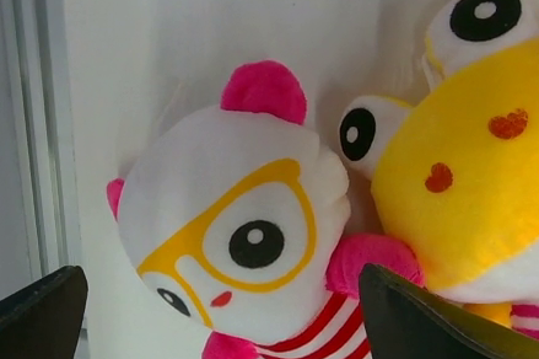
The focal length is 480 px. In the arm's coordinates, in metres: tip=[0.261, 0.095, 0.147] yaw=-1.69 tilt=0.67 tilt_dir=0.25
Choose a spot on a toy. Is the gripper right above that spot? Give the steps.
Toy: at (231, 209)
Where the gripper would land: (252, 238)
Offset right in the picture ≈ -0.008 m
Offset up in the picture ≈ 0.010 m
Picture right, in the arm's axes = (cos(yaw), sin(yaw)) = (cos(-1.69), sin(-1.69)) = (-0.119, -0.993)
Picture up, in the arm's axes = (-sin(yaw), cos(yaw)) = (0.993, -0.119)
Move = offset right * picture right + offset up * picture up = -0.008 * (-0.119, -0.993) + 0.010 * (0.993, -0.119) = (0.011, 0.007) m
Goal = tip + move = (0.261, 0.095) + (0.011, 0.007) = (0.272, 0.102) m
Length of the move = sqrt(0.011^2 + 0.007^2) = 0.013 m
Lined up (within 0.02 m)? 0.013 < 0.02, so yes
